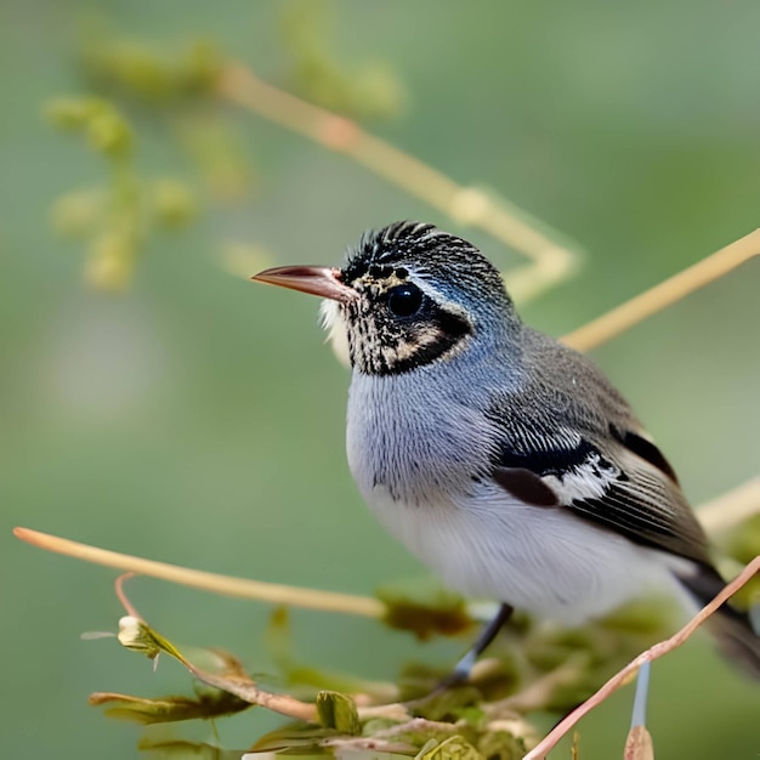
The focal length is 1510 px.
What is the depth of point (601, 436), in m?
0.243
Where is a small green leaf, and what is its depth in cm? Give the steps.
Pixel: (169, 707)
Edges: (91, 704), (251, 705)
Size in the image = sqrt((251 - 91)^2 + (705 - 704)^2) = 160 px
True size: about 2.5 cm
Depth = focal length * true size / size in the image = 1510 * 2.5 / 160 = 23.6 cm
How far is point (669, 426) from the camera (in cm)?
32.3
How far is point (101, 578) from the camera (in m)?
0.294
